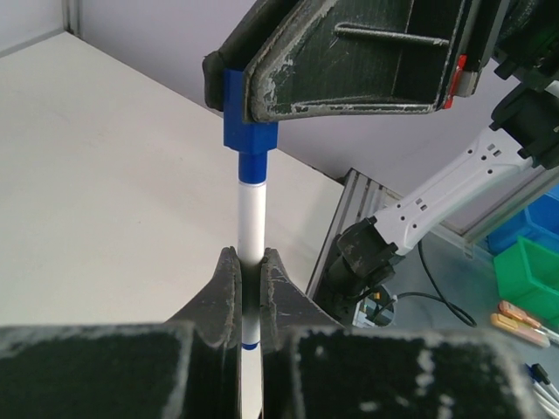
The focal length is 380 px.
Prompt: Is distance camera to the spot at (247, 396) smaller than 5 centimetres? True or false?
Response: False

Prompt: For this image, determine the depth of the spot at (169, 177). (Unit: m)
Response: Close to 0.653 metres.

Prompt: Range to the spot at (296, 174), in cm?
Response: 78.6 centimetres or so.

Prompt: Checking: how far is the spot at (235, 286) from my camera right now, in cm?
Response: It's roughly 10.2 centimetres from the lens.

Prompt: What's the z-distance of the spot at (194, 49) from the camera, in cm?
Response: Approximately 79.4 centimetres.

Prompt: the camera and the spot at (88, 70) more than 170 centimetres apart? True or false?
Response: False

